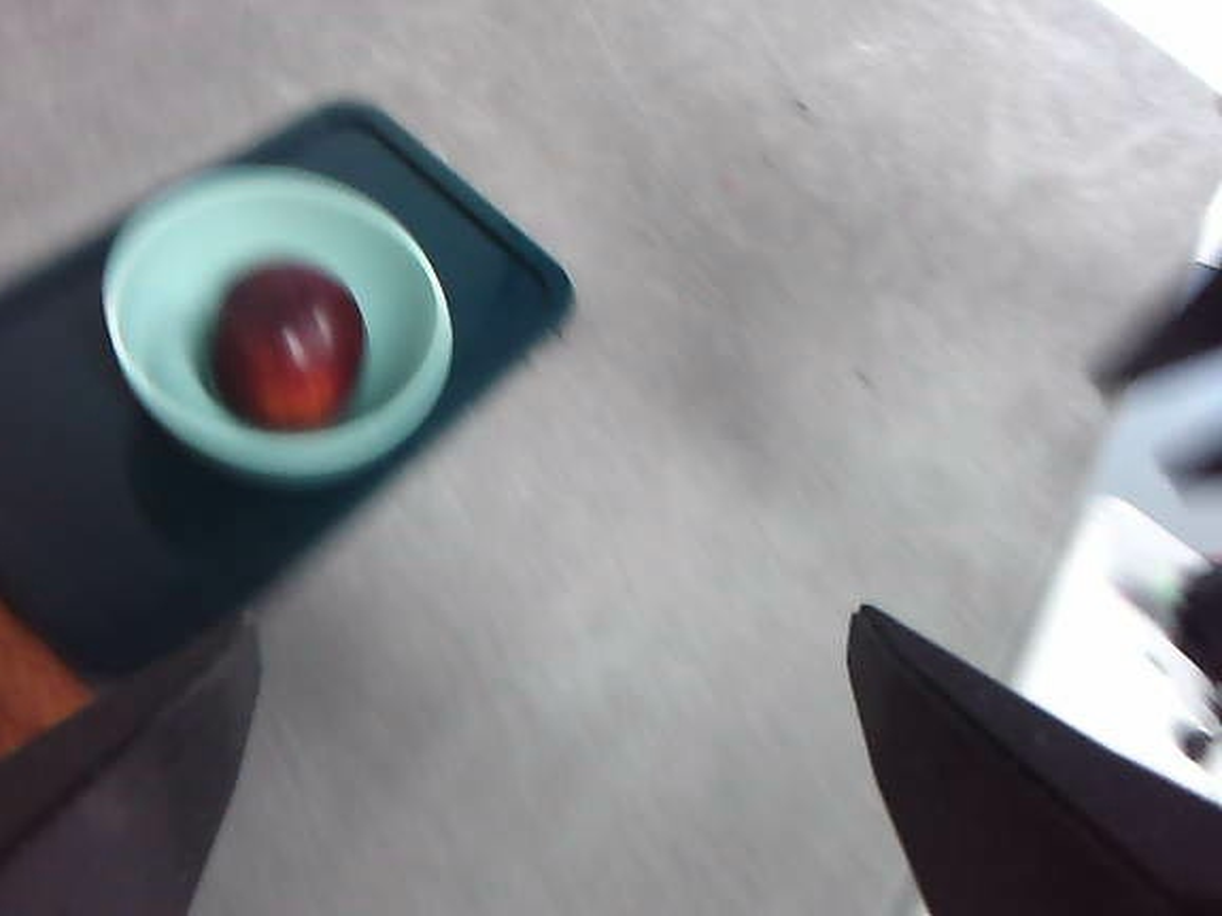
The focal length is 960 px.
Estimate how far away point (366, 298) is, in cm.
41.3
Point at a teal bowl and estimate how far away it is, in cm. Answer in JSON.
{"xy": [224, 224], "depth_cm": 39.1}
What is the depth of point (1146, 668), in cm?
46.1
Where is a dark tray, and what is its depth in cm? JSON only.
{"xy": [5, 426], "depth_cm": 36.3}
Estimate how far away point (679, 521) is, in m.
0.429
